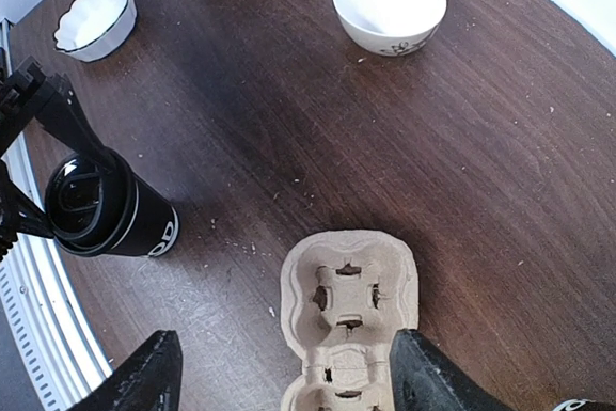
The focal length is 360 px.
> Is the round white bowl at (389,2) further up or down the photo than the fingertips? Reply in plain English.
In the photo, the round white bowl at (389,2) appears further up.
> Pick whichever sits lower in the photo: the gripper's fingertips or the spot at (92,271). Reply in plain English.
The gripper's fingertips are lower in the photo.
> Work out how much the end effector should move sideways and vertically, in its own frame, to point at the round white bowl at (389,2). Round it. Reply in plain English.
The gripper should go 12 cm to the right and 10 cm up.
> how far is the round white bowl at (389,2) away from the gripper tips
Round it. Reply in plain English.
approx 39 cm
